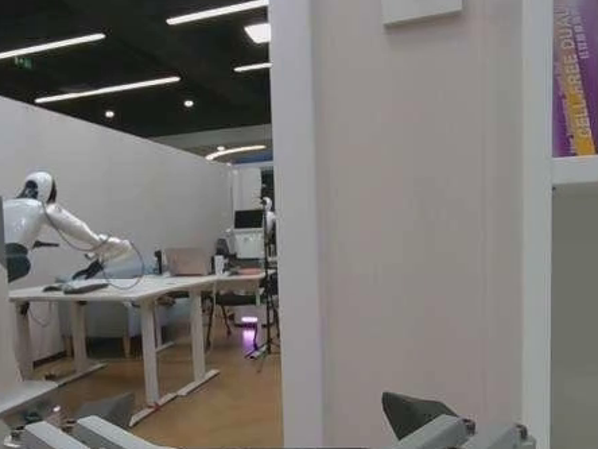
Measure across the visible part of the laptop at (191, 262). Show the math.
Physical span: about 33.9 cm
Edge pixels: (167, 262), (208, 262)
Apparent span = 208 - 167 = 41 px
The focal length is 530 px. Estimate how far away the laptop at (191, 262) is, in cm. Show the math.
Distance from the camera = focal length * physical span / apparent span = 530 * 33.9 / 41 = 438.2 cm
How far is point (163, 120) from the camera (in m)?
7.080
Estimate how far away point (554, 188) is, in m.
0.394
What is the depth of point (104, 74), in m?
7.199
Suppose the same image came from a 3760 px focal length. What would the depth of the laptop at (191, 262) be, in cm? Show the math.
Distance from the camera = focal length * physical span / apparent span = 3760 * 33.9 / 41 = 3108.9 cm
